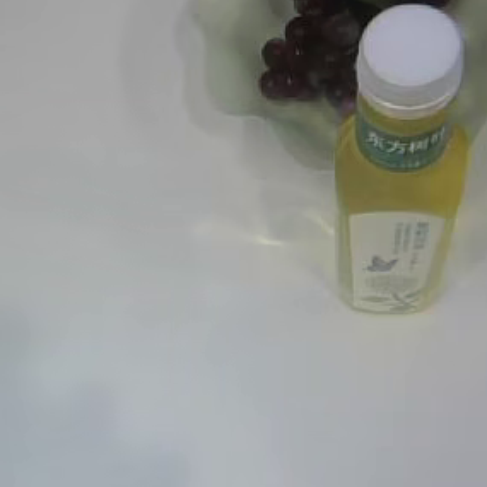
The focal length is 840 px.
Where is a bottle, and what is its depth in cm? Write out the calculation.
Pixel: (400, 156)
Edges: (335, 158), (467, 158)
Span in the image = 467 - 335 = 132 px
Real span: about 5.9 cm
Depth = focal length * real span / span in the image = 840 * 5.9 / 132 = 37.5 cm
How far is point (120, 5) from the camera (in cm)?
59.8
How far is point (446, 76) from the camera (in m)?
0.319
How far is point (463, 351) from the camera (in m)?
0.485
